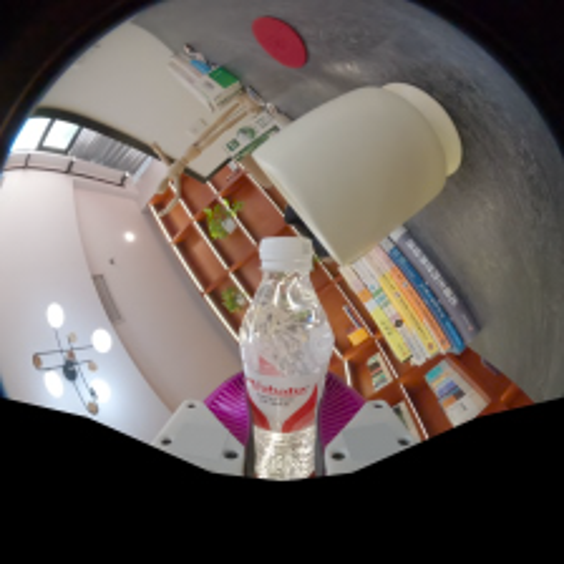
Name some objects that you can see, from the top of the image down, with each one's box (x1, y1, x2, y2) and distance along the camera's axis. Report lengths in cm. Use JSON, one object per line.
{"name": "wooden bookshelf", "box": [149, 166, 531, 441], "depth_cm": 267.9}
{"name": "green potted plant", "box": [204, 199, 242, 239], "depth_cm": 236.1}
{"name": "book", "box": [390, 227, 478, 345], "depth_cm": 20.0}
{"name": "book", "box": [383, 239, 466, 355], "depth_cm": 20.6}
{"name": "book", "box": [373, 247, 451, 352], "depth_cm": 25.6}
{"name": "book", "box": [363, 252, 431, 365], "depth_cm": 26.5}
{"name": "book", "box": [352, 259, 426, 365], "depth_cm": 33.6}
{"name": "book", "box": [340, 267, 410, 363], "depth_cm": 31.4}
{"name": "green potted plant", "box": [222, 287, 247, 312], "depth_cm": 250.3}
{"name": "book", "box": [368, 352, 393, 390], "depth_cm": 183.4}
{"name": "book", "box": [393, 400, 420, 443], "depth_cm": 125.6}

